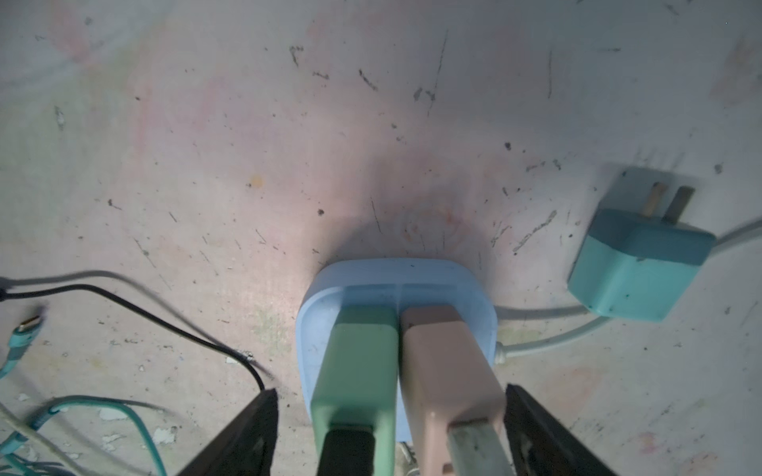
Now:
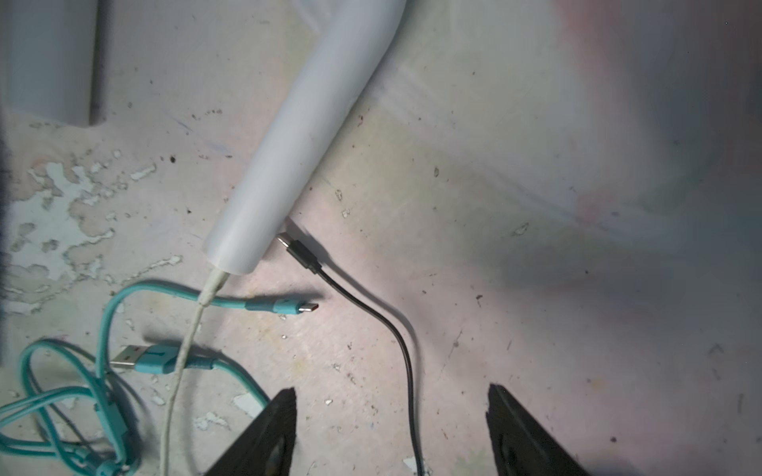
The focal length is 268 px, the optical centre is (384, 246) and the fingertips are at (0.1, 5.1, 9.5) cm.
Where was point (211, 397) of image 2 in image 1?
[90, 427]
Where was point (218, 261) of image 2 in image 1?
out of view
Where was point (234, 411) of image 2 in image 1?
[111, 424]
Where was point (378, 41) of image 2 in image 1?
out of view
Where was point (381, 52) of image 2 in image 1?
out of view
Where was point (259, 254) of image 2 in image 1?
out of view
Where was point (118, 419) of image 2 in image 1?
out of view
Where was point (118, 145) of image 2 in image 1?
out of view
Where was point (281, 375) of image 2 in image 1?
[98, 379]
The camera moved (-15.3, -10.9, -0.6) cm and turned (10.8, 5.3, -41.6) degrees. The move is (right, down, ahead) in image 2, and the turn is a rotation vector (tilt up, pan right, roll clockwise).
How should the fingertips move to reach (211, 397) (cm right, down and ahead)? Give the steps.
In image 1: (90, 427)
Lens distortion: small
Without the rotation = (90, 427) rotated by (-10.8, -5.3, 41.6) degrees = (-75, 214)
Shift in x = -75 − 211 = -286 px
Pixels from centre = -75 − 384 = -459 px
Depth = (focal length × move right − pixels from centre × move ahead) ÷ shift = (268 × (-15.3) − (-459) × (-0.6)) ÷ (-286) = (-4100.4 − 275.4) ÷ (-286) = -4375.8 ÷ (-286) = 15.3 cm
Right of the camera ≈ -9.9 cm
Down from the camera ≈ 8.0 cm
From the fingertips = (right, down, depth) − fingertips = (-9.9, 8.0, 15.3) − (0.1, 5.1, 9.5) = (-10.0, 2.9, 5.8) cm
Between the fingers? no
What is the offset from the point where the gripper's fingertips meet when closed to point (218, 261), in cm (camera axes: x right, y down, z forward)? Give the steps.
In image 1: out of view, so can't triangulate
Estimated depth ≈ 12.1 cm
Right of the camera = (x − centre x) × depth ÷ focal length = (218 − 384) × 12.1 ÷ 268 = -7.5 cm
Down from the camera = (y − centre y) × depth ÷ focal length = (261 − 246) × 12.1 ÷ 268 = 0.7 cm
From the fingertips = (right, down, depth) − fingertips = (-7.5, 0.7, 12.1) − (0.1, 5.1, 9.5) = (-7.6, -4.4, 2.6) cm
Between the fingers? no
